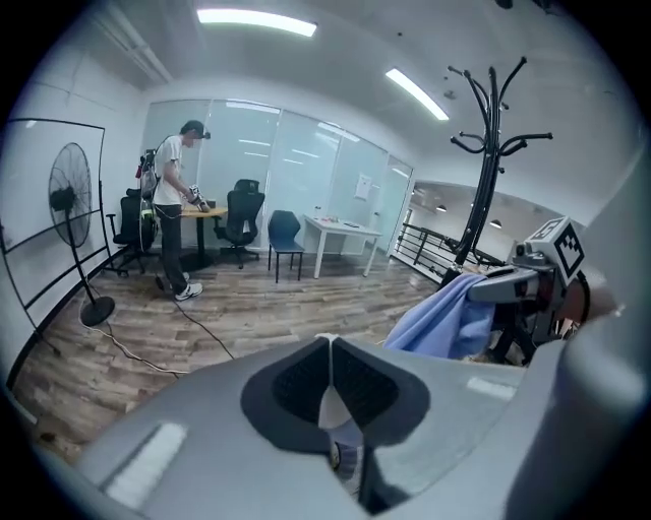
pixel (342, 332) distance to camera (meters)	1.31
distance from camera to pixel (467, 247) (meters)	0.37
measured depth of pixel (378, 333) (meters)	1.37
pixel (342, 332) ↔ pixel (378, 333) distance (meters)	0.38
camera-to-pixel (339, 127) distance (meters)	2.12
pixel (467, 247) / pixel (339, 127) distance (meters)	2.88
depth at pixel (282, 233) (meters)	1.94
